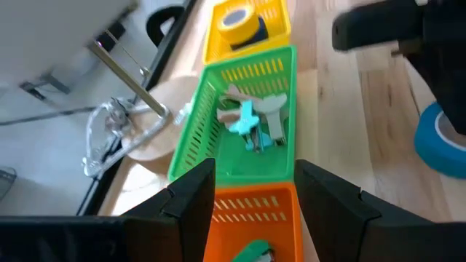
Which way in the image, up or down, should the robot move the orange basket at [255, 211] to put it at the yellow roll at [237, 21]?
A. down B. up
B
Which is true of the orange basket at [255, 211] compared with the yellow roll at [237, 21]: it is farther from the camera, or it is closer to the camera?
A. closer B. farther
A
